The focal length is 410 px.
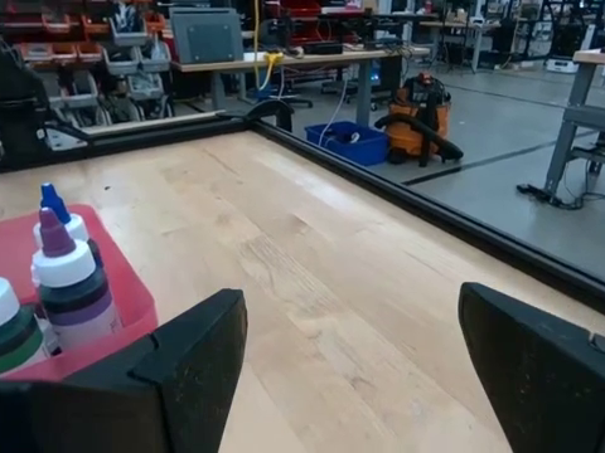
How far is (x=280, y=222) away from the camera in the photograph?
0.45 m

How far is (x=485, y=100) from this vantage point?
4.11 meters

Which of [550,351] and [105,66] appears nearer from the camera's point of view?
[550,351]

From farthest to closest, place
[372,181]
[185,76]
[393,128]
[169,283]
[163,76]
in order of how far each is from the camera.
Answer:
[393,128]
[185,76]
[163,76]
[372,181]
[169,283]

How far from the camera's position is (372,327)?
0.30 metres

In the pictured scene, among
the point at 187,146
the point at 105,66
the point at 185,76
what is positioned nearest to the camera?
the point at 187,146

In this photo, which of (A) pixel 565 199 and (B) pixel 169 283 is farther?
(A) pixel 565 199

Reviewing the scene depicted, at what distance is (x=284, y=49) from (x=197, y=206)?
2.15 metres

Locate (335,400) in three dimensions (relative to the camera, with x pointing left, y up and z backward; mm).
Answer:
(-21, -107, -248)

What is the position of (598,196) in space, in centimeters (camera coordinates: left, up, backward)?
(-164.0, 16.4, -217.9)

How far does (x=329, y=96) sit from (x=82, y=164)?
3.59 meters

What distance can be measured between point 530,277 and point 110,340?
0.33 meters

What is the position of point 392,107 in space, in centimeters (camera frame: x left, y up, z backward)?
(-59.2, 77.9, -264.1)

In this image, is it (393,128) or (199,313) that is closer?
(199,313)

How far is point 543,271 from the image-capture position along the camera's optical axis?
33.9cm

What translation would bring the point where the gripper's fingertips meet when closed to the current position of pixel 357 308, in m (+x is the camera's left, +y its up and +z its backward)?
(-0.030, -0.047, -0.213)

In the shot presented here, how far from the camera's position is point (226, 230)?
0.43 meters

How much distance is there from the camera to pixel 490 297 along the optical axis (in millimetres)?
91

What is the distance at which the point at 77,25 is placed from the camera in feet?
5.92

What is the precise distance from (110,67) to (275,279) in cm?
189.3

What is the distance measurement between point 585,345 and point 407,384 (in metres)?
0.21

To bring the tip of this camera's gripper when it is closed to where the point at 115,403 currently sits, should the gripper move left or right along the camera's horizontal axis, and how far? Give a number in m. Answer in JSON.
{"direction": "left", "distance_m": 0.036}

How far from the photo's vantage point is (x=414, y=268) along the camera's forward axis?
368 millimetres

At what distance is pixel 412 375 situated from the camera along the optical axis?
26.2 centimetres

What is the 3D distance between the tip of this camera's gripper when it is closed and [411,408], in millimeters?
168

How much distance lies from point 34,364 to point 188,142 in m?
0.55

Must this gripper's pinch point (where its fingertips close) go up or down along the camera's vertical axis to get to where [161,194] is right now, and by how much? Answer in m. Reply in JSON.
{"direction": "up", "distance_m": 0.059}
